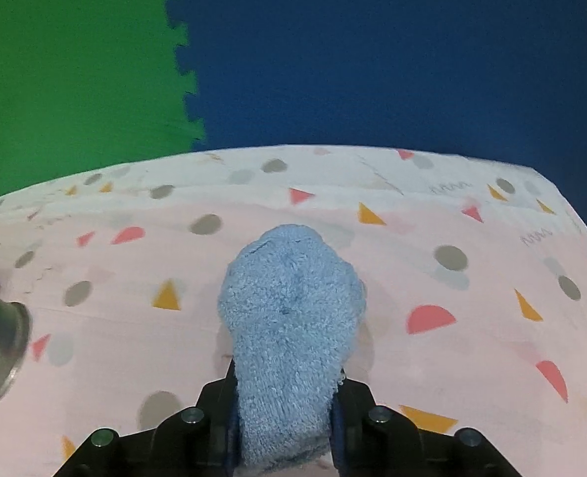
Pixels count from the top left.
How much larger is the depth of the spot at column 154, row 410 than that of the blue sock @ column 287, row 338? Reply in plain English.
From the viewpoint, the spot at column 154, row 410 is farther than the blue sock @ column 287, row 338 by approximately 0.056 m.
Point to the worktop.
column 510, row 363
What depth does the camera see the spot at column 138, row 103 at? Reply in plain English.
In camera coordinates, the spot at column 138, row 103 has a depth of 0.380 m.
